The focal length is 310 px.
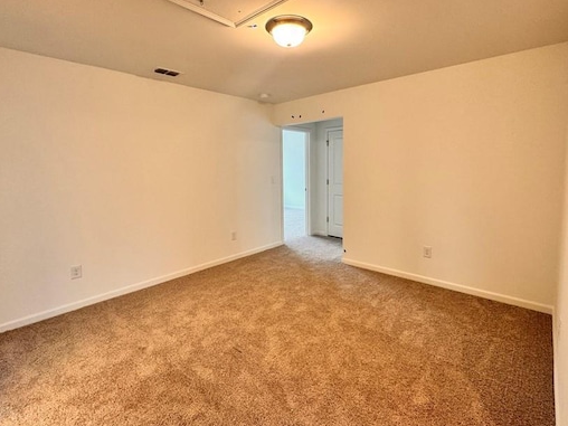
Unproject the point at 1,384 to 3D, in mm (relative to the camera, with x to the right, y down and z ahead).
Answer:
(-1750, 1050, 2042)

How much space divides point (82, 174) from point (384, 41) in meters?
2.96

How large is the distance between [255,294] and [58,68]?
9.12ft

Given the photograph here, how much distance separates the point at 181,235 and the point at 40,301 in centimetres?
142

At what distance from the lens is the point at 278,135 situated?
4.84 metres

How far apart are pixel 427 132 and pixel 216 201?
8.85ft

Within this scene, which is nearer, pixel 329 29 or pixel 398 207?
pixel 329 29

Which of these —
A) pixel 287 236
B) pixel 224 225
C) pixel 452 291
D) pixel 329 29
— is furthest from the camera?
pixel 287 236

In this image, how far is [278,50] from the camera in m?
2.54

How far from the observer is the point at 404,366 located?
6.89 feet

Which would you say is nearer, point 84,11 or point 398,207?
point 84,11

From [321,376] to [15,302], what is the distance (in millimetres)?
2599

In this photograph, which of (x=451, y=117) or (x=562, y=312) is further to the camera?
(x=451, y=117)

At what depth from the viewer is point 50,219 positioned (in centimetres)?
284

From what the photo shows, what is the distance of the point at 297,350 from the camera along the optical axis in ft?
7.55

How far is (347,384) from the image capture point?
195 cm

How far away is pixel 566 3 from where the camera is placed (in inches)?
69.0

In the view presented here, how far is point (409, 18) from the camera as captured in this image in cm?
194

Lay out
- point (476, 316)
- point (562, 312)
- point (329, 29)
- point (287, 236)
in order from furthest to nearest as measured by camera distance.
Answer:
point (287, 236) > point (476, 316) > point (329, 29) > point (562, 312)

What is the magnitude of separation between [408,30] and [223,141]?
2646 mm

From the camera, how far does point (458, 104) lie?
2.97 meters

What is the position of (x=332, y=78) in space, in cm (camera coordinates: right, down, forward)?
(55, -152, 339)

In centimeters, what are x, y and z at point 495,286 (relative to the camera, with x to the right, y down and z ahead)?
(203, 70, 298)
